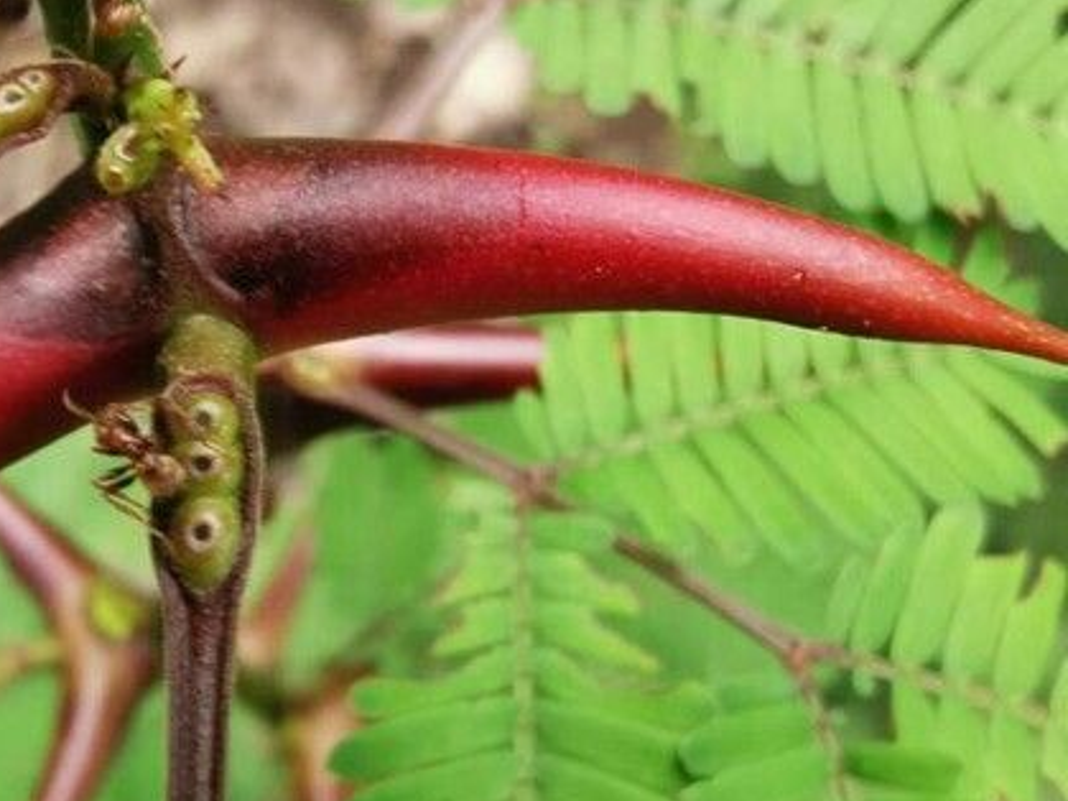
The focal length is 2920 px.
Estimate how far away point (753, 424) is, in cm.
16.5
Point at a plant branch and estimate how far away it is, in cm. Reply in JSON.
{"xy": [551, 501], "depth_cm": 16.5}
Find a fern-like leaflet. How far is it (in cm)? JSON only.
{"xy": [781, 432], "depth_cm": 16.4}
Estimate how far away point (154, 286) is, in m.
0.124
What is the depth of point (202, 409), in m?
0.120
